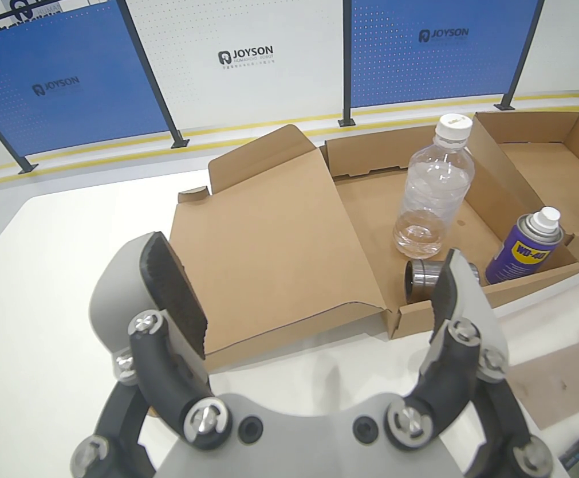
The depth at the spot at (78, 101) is 2.10 m.
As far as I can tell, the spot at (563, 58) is 1.87 m from the camera.
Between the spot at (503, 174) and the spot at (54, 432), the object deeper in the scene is the spot at (503, 174).
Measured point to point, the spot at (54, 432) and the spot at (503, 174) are 0.66 m apart.
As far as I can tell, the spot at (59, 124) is 2.23 m from the camera.
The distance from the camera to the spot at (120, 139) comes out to 2.40 m.
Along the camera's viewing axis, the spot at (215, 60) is 1.95 m out.
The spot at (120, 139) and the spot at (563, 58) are 3.75 m apart.
